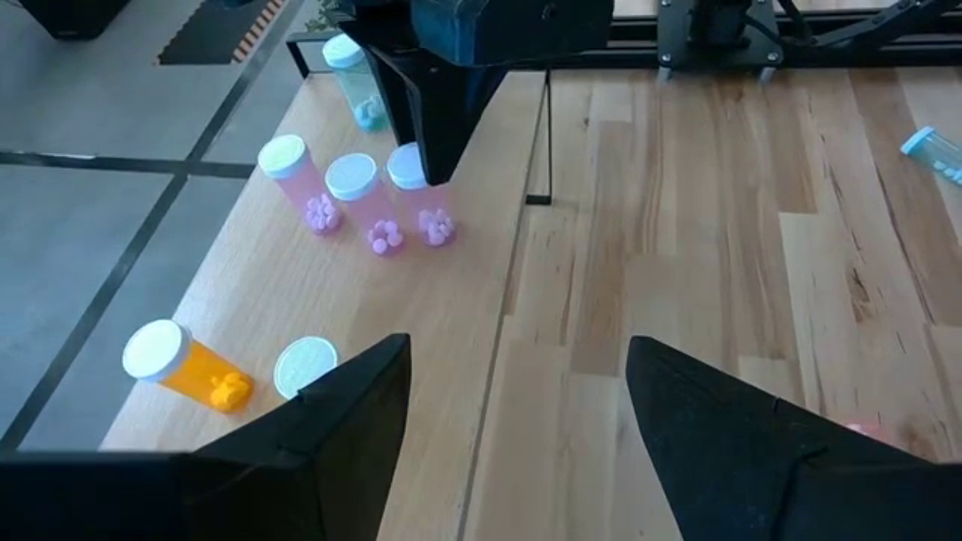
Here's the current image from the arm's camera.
**Determine the displacement, expressed in the gripper frame, that brings the fingertips to the white cap @ (352, 172). No need to be exact. Reply in plain English.**
That's 0.08 m left, 0.02 m up and 0.15 m forward.

**Determine the displacement, expressed in the gripper frame, that brings the fingertips to the pink bottle @ (286, 163). No need to be exact. Reply in plain English.**
That's 0.12 m left, 0.02 m up and 0.17 m forward.

